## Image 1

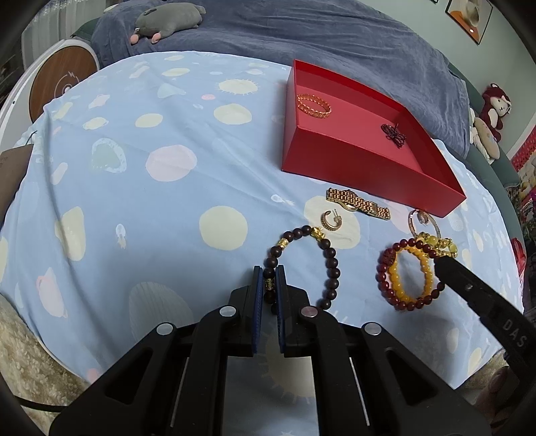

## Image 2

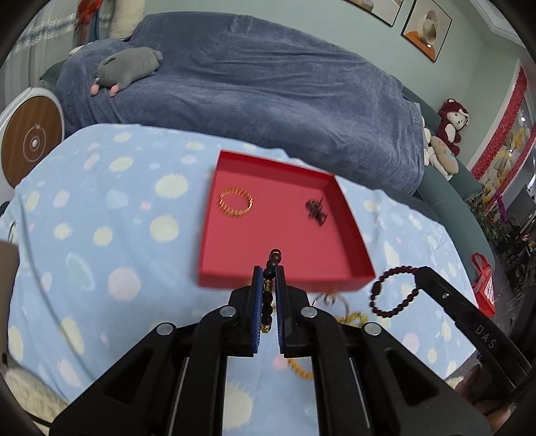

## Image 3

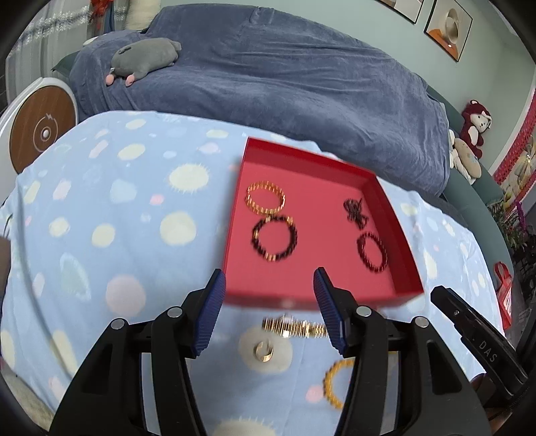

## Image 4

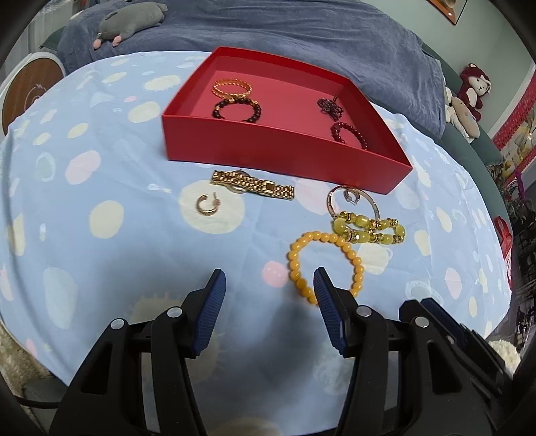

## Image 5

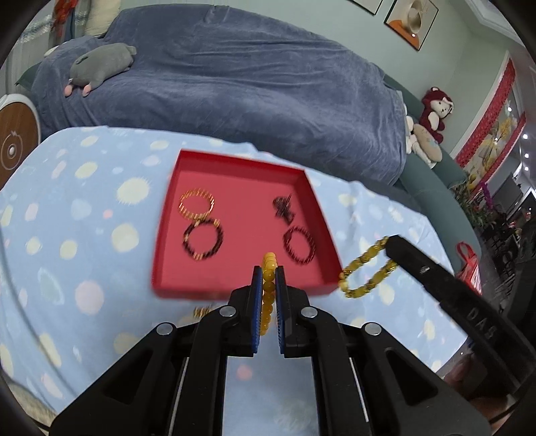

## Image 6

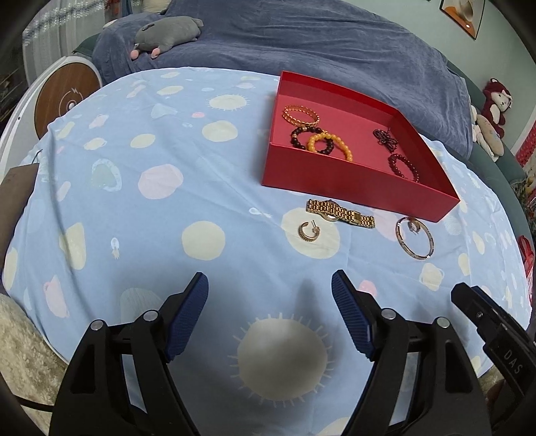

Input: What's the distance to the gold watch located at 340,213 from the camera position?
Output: 18.5 cm
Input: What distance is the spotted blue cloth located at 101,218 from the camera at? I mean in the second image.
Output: 24.2 cm
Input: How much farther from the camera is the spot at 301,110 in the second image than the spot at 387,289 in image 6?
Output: 79.6 cm
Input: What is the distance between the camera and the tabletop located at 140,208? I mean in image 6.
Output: 15.7 cm
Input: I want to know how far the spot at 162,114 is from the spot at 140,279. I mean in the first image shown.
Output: 18.9 cm
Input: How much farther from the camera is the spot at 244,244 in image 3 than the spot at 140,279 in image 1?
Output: 13.0 cm
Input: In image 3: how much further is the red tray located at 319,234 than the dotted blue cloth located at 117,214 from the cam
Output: 6.5 cm
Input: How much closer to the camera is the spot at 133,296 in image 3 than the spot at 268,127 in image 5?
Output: 68.2 cm
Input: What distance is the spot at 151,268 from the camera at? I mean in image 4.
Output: 11.9 cm
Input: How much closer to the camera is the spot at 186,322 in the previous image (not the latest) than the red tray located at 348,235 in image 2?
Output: 13.9 cm
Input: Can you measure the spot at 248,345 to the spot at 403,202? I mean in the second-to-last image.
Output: 73.3 cm
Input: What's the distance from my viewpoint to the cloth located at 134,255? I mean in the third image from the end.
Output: 12.0 cm
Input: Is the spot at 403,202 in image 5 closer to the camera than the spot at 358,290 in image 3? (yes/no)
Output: no
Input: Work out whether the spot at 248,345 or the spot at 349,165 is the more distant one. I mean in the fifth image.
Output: the spot at 349,165
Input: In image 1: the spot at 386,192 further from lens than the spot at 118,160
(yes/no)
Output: yes
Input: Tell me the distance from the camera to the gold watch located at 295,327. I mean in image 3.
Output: 18.7 cm
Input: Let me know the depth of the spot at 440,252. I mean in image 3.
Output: 33.5 cm
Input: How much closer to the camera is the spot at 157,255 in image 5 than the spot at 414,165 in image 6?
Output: 5.9 cm
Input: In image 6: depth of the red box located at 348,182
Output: 17.8 cm
